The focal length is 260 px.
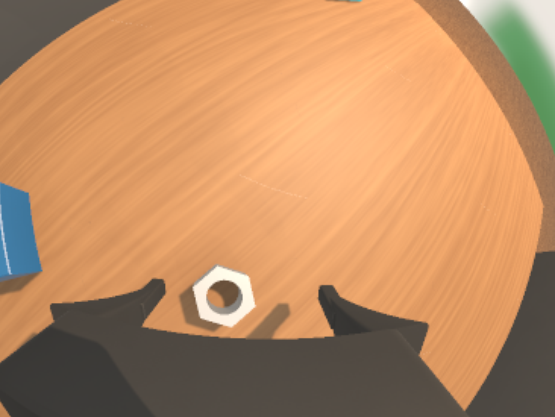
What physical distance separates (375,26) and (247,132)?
22.1cm

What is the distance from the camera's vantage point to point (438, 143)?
227 millimetres

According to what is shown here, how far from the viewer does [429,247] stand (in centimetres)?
20.3

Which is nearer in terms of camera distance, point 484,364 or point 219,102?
point 219,102

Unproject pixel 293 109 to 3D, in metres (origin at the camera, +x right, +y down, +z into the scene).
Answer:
(0.013, -0.074, 0.183)

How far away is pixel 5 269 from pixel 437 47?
1.661 ft

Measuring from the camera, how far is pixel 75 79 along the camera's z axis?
0.452ft

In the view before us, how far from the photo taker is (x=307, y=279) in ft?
0.55

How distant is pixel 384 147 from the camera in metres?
0.20

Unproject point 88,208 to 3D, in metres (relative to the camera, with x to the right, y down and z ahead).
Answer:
(-0.122, 0.003, 0.134)

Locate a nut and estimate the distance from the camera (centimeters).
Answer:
[223, 314], 13.5 centimeters

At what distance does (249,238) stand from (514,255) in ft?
1.25

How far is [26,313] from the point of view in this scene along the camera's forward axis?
0.354ft

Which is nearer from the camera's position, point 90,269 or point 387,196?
point 90,269

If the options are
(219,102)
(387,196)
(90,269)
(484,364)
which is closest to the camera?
(90,269)

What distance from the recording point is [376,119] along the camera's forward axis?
0.21 metres

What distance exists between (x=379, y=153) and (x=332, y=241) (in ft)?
0.28

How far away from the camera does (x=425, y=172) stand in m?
0.21
